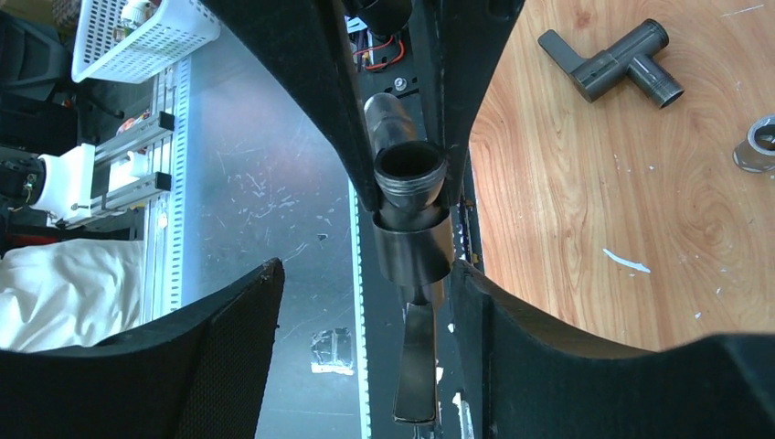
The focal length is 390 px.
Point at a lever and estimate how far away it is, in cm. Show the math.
Location: (419, 366)
Edges: (399, 363), (435, 363)
Size in the image = 435 - 399 = 36 px
Actual size ≈ 1.2 cm
Distance from the camera = focal length × actual size / size in the image = 390 × 1.2 / 36 = 13.0 cm
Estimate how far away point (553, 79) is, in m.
0.344
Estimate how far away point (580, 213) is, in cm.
31.7
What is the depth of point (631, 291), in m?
0.290
